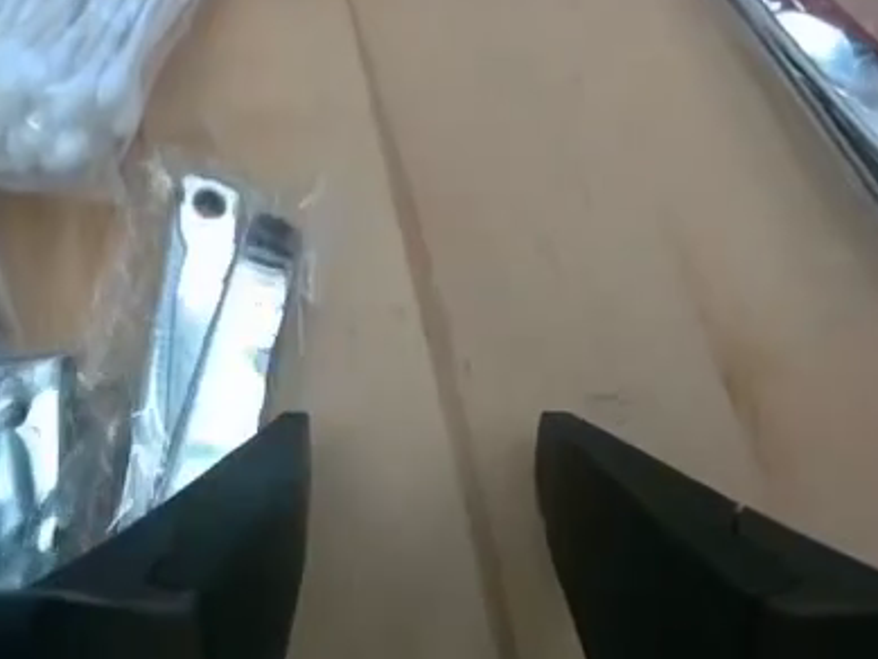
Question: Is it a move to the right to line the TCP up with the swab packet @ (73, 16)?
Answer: no

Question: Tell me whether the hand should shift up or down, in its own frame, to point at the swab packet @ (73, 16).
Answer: up

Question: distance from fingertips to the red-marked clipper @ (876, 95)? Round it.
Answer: 10 centimetres

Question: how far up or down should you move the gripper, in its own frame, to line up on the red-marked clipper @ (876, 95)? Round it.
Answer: up: 5 centimetres

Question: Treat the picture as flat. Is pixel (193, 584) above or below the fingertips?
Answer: below

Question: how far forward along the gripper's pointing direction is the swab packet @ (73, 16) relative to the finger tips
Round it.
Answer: 4 centimetres

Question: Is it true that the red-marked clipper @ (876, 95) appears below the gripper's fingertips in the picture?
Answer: no

